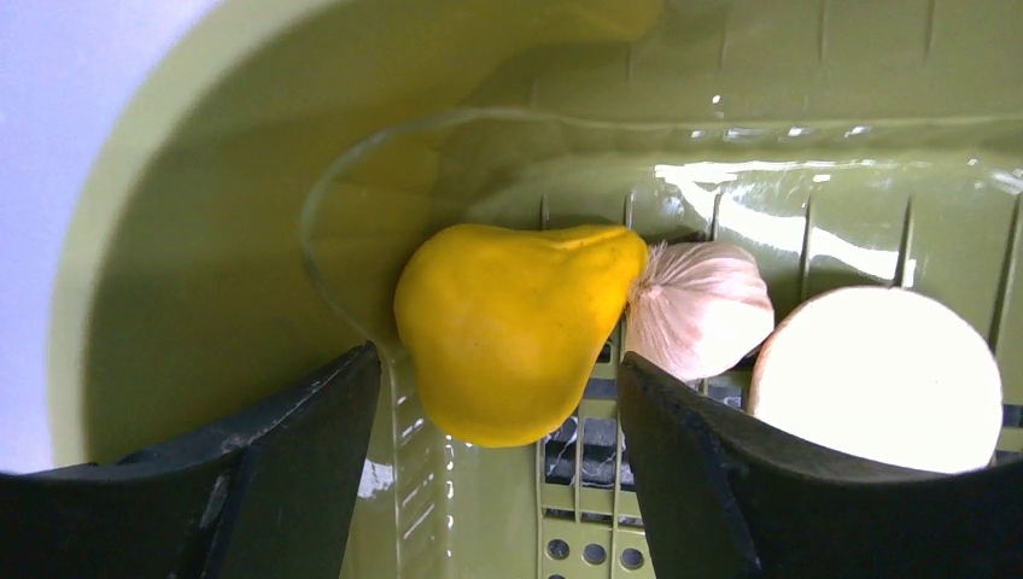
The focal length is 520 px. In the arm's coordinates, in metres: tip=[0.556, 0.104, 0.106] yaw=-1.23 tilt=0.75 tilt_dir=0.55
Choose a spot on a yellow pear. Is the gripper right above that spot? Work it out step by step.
Yellow pear: pixel (509, 296)
Spot straight below the gripper: (495, 360)
Gap right in the image ≈ 0.003 m
Gap up in the image ≈ 0.018 m
Image right, in the arm's axes = (cos(yaw), sin(yaw)) = (cos(-1.23), sin(-1.23)) = (0.334, -0.942)
Image up, in the arm's axes = (-sin(yaw), cos(yaw)) = (0.942, 0.334)
Move = gap right × image right + gap up × image up = 0.003 × (0.334, -0.942) + 0.018 × (0.942, 0.334) = (0.018, 0.003) m
New position = tip + move = (0.556, 0.104) + (0.018, 0.003) = (0.574, 0.107) m
Length of the move = √(0.018² + 0.003²) = 0.018 m
Lined up (within 0.02 m)? 0.018 < 0.02, so yes
